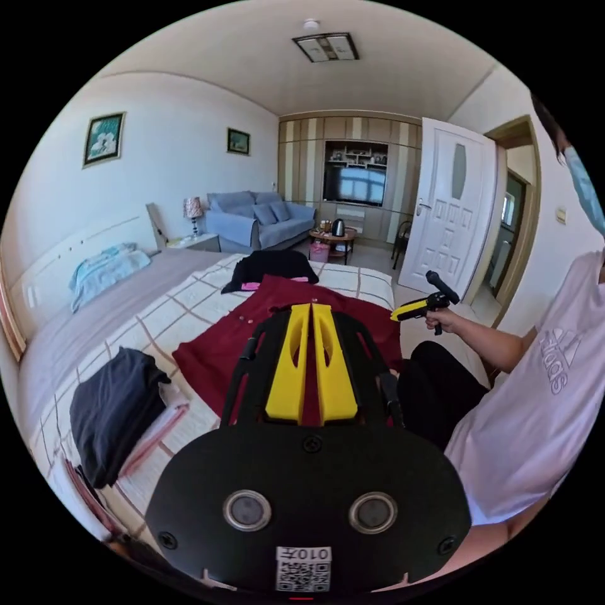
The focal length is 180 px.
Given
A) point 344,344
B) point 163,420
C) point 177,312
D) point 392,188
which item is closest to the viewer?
point 344,344

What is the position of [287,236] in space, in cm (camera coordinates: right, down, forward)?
(-23.9, -100.5, 234.9)

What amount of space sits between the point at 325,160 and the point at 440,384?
12.898 feet

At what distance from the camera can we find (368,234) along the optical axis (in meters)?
3.196

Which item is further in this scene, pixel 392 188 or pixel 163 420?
pixel 392 188

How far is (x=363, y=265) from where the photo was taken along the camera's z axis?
2477mm

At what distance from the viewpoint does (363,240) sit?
10.803 ft

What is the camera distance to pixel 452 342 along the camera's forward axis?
1224mm

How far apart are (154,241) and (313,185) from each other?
118.24 inches

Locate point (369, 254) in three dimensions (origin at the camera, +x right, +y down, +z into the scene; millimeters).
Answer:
(1146, -952, 2896)

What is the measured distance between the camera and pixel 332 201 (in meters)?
3.101

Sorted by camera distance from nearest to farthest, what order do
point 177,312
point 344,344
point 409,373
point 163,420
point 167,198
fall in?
point 344,344 → point 163,420 → point 409,373 → point 177,312 → point 167,198

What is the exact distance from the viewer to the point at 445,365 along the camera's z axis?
1.405 feet

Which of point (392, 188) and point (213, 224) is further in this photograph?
point (392, 188)

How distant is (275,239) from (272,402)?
2.259 metres

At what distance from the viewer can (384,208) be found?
2842 mm

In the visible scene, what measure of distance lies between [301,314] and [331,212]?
368.9cm

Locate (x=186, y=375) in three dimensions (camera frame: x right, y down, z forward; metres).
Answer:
(-0.268, 0.153, 0.336)

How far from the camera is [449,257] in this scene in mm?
1508

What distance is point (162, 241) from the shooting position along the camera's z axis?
1446mm

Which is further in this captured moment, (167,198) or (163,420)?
(167,198)

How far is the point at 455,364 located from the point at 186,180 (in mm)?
2749

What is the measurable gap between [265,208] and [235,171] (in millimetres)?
803
